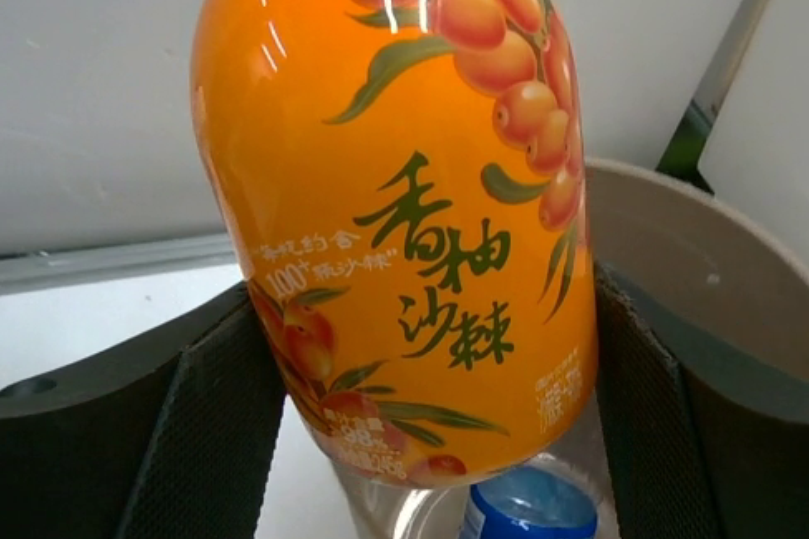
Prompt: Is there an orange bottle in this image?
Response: yes

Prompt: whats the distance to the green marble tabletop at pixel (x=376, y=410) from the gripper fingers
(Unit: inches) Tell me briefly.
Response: I can't find the green marble tabletop in this picture.

